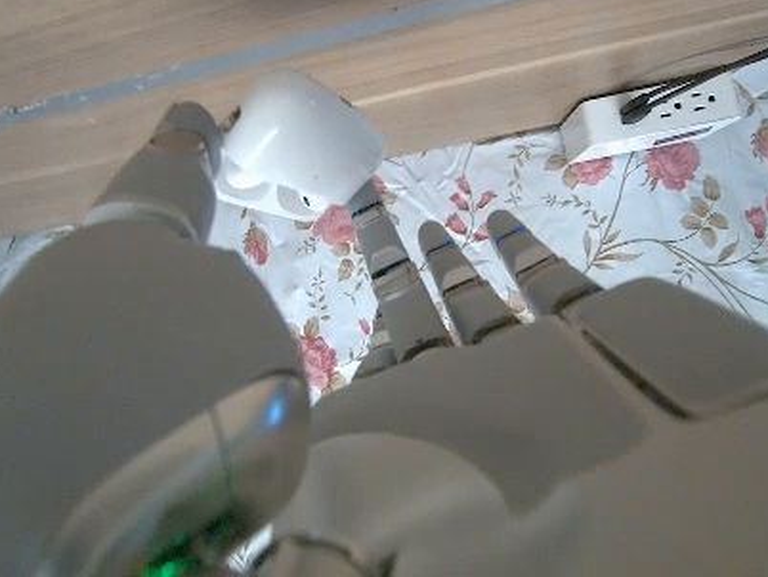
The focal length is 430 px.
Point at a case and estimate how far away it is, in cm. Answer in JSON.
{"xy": [297, 148], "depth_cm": 12.3}
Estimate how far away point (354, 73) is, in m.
0.30
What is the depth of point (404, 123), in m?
0.41
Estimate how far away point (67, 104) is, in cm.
27.1
